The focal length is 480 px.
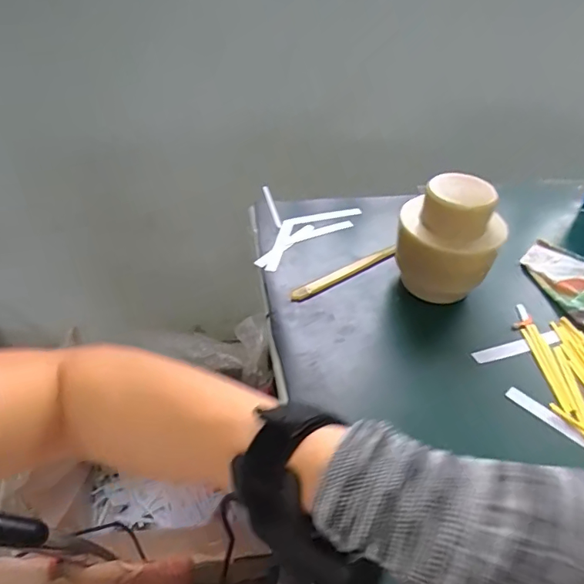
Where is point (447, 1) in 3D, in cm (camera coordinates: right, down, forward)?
(39.8, -74.4, 123.0)

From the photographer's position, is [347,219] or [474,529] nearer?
[474,529]

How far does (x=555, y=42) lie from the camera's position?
1457 mm

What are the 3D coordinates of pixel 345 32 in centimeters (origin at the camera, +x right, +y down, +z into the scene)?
(13.8, -66.9, 123.8)

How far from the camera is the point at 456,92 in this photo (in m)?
1.514

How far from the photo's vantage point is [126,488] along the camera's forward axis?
0.917 meters

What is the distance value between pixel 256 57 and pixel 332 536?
3.931 feet

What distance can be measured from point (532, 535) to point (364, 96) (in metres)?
1.460

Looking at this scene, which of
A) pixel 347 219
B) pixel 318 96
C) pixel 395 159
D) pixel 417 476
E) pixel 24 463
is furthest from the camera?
pixel 395 159

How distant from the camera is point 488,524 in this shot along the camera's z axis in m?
0.156

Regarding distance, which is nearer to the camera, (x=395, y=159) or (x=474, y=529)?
(x=474, y=529)

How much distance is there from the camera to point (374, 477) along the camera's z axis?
0.180 m

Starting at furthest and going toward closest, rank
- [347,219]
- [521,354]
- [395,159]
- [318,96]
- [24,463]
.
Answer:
[395,159], [318,96], [347,219], [521,354], [24,463]

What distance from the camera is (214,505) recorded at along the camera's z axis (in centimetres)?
89.8

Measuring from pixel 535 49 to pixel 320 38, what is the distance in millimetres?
722

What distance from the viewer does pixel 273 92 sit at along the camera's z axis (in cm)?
135.1

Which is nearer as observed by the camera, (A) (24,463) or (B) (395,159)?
(A) (24,463)

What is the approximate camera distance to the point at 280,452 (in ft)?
0.659

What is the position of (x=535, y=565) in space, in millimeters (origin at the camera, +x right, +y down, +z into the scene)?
(72, 81, 142)

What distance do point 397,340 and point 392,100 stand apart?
1238mm

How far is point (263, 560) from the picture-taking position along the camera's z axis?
673mm

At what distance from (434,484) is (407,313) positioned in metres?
0.383

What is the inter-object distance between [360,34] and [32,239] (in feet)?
3.405
